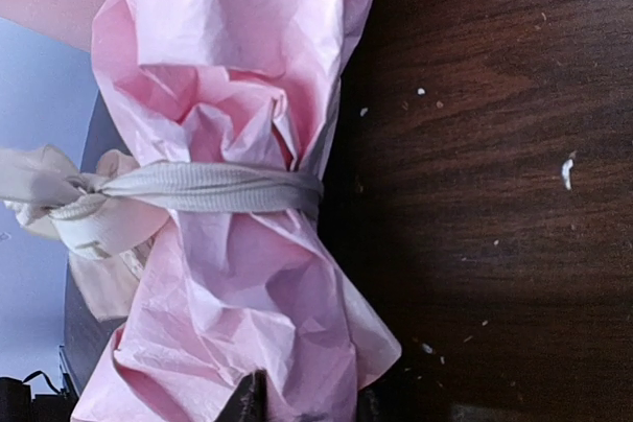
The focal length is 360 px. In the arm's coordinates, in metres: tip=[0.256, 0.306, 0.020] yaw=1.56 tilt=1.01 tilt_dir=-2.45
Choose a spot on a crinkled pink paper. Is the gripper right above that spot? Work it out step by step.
Crinkled pink paper: at (223, 50)
Where the gripper would land: (336, 383)
Error right in the image ~ 0.025 m (as if seen from straight overhead; perspective puts the point's pixel left of the landing spot)
Error up in the image ~ 0.073 m
Image right, in the arm's axes = (cos(yaw), sin(yaw)) = (cos(1.56), sin(1.56)) = (0.011, 1.000)
Image up, in the arm's axes = (-sin(yaw), cos(yaw)) = (-1.000, 0.011)
Move = error right * image right + error up * image up = 0.025 * (0.011, 1.000) + 0.073 * (-1.000, 0.011) = (-0.073, 0.026) m
Target = tip + move = (0.256, 0.306) + (-0.073, 0.026) = (0.183, 0.332) m
Distance to move = sqrt((-0.073)**2 + 0.026**2) = 0.077 m
Lined up (within 0.02 m)? 0.077 >= 0.02, so no
